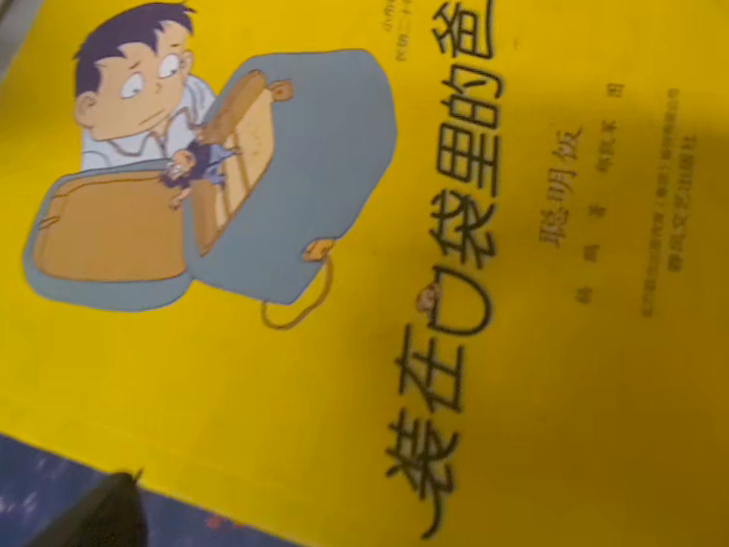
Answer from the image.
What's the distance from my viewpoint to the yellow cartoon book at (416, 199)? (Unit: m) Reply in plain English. Roughly 0.150 m from the viewpoint.
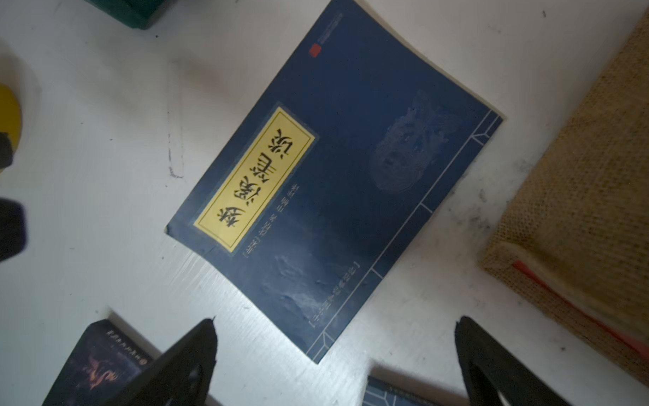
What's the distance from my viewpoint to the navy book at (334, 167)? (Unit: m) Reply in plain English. Roughly 0.159 m from the viewpoint.
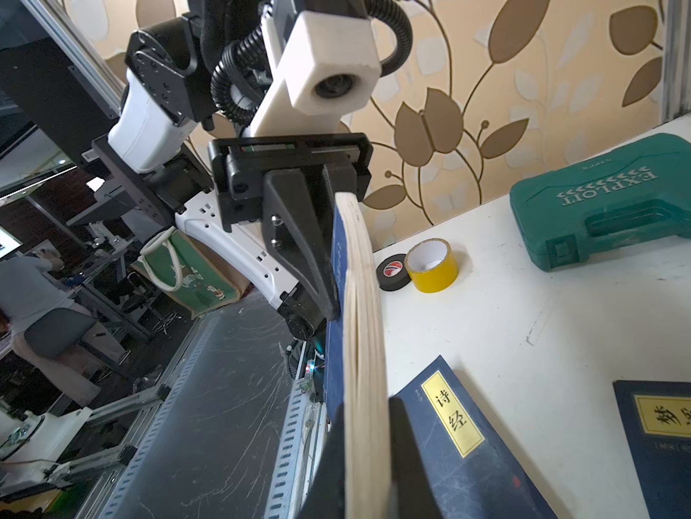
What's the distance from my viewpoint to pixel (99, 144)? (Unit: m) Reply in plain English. Roughly 0.390 m from the viewpoint.
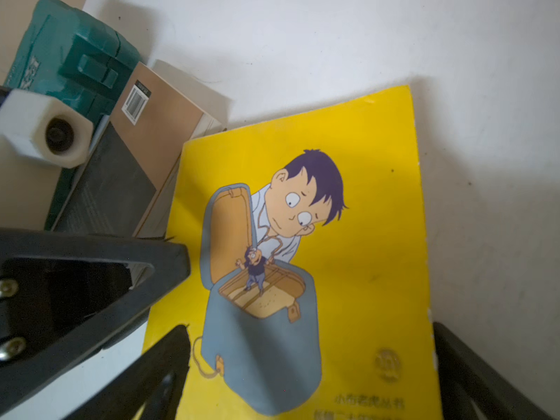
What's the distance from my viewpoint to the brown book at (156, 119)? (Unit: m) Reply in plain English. Roughly 0.198 m from the viewpoint.
